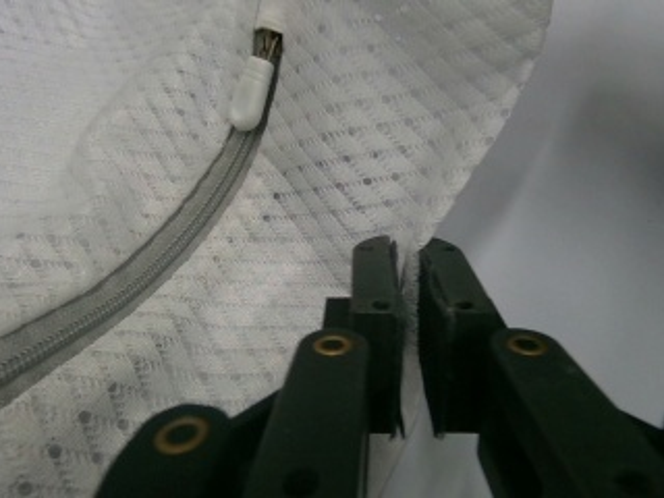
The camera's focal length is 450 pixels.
### Kindly provide the distance between the zip near (123, 281) and pixel (559, 308).
11.0 centimetres

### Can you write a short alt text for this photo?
A black robot gripper at the edge of a white mesh fabric item with a grey zip.

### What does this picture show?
A close view of a black gripper with its jaws around the edge of white, patterned mesh fabric, which has a curved grey zip with a white pull, against a pale background.

### Depth estimate for the zip near (123, 281), please.
11.4 centimetres

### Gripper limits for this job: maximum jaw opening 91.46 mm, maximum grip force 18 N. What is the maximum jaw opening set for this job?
91.46 mm

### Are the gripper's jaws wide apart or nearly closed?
Nearly closed

